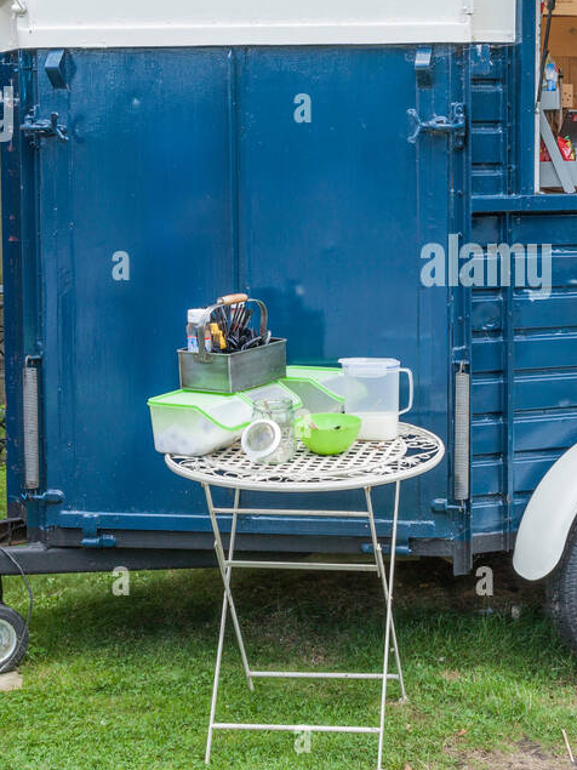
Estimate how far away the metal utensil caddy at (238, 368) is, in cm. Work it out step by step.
Endpoints: (179, 373), (286, 362)
True span ≈ 37.9 cm
Span in pixels = √((286 − 179)² + (373 − 362)²) = 108 px
Focal length ≈ 1420 px
Distance from the camera = focal length × true span / span in pixels = 1420 × 37.9 / 108 = 498.3 cm
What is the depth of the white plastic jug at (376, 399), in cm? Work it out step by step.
Endpoints: (376, 357), (376, 440)
True span ≈ 30.5 cm
Span in pixels = 440 − 357 = 83 px
Distance from the camera = focal length × true span / span in pixels = 1420 × 30.5 / 83 = 521.8 cm
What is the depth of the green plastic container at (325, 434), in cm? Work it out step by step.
Endpoints: (297, 428), (360, 428)
True span ≈ 22.1 cm
Span in pixels = 360 − 297 = 63 px
Distance from the camera = focal length × true span / span in pixels = 1420 × 22.1 / 63 = 498.1 cm
